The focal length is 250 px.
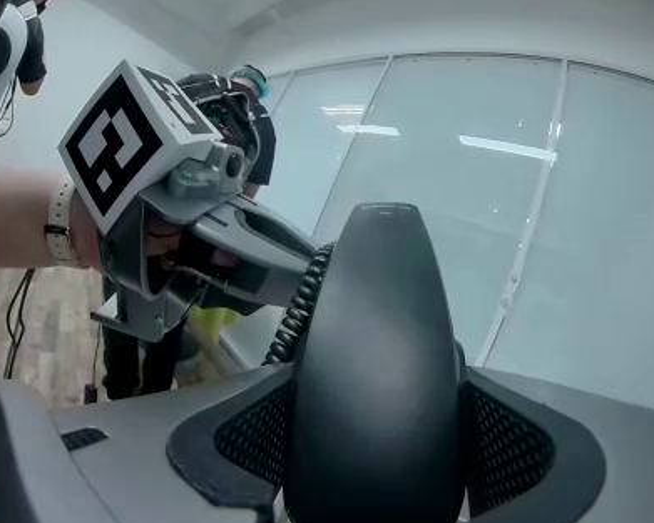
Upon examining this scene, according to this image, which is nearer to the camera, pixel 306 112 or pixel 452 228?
pixel 452 228

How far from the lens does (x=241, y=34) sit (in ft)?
9.289

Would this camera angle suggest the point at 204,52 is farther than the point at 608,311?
Yes

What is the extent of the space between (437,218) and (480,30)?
49.33 inches

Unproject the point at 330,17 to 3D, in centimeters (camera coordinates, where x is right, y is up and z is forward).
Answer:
(-8.9, 233.3, 182.8)

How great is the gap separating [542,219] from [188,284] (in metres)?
1.106

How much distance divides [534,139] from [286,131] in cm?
166.4

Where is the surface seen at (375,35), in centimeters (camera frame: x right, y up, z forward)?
(28.4, 168.3, 144.2)

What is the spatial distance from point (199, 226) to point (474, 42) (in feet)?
5.723

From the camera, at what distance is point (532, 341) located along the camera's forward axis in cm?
73.2

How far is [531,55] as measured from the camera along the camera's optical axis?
0.774 metres

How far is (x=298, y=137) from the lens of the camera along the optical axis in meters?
1.711

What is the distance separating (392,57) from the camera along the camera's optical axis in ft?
4.308

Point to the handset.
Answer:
(377, 361)

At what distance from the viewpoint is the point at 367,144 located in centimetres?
132.5

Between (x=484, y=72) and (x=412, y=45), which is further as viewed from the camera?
(x=412, y=45)

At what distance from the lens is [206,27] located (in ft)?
8.425

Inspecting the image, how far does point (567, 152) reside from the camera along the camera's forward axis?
68.7cm
